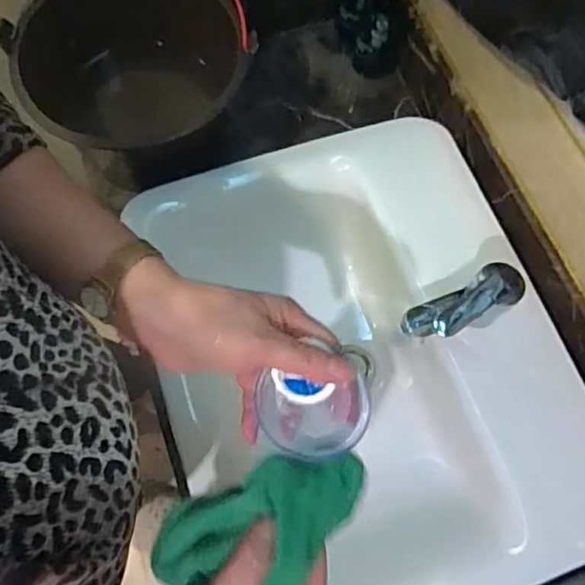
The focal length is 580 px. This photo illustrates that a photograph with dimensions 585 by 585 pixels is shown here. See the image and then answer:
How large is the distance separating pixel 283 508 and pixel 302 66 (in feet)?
2.34

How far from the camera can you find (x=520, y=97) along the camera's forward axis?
2.233ft

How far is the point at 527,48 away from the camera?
543 millimetres

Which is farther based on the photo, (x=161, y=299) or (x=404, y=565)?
(x=404, y=565)

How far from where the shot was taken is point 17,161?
1.134ft

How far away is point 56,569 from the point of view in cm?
27.2

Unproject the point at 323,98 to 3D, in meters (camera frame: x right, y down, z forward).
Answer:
(0.047, -0.307, 0.908)

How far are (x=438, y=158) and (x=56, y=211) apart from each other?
0.52 m

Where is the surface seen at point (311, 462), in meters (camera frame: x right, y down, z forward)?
(0.011, 0.108, 0.375)

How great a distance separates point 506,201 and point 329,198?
0.778 ft

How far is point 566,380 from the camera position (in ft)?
2.14

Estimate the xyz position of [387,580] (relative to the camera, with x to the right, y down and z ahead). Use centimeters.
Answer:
(9.3, 28.8, 60.4)

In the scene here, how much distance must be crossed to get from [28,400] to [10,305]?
1.80 inches

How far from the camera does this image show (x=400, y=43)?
849 millimetres

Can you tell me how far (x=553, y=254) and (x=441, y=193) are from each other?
0.15 m

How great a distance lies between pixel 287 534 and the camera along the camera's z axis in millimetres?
364

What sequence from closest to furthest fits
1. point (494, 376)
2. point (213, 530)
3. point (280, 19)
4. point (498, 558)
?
point (213, 530)
point (498, 558)
point (494, 376)
point (280, 19)

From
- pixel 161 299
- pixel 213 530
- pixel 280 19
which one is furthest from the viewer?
pixel 280 19

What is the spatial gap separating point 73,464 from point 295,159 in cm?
52.4

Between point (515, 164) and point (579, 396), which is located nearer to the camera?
point (579, 396)

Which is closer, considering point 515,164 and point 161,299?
point 161,299

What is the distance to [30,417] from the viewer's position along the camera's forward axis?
0.27 metres

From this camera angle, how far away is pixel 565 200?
675 mm
